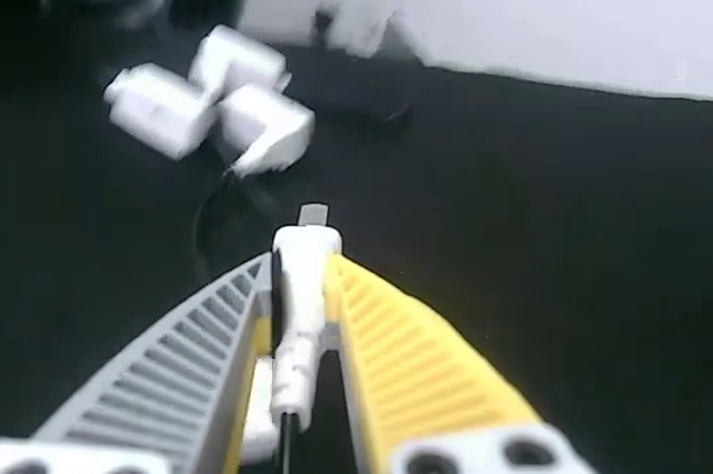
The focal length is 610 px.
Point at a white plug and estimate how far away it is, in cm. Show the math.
Position in the image: (162, 109)
Edges: (115, 79), (204, 137)
Size in pixels = sqrt((204 - 115)**2 + (137 - 79)**2) = 106 px
Real size ~ 6.0 cm
Distance = focal length * real size / size in pixels = 610 * 6.0 / 106 = 34.5 cm
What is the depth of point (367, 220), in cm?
34.4
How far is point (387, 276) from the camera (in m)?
0.314
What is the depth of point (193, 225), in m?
0.304
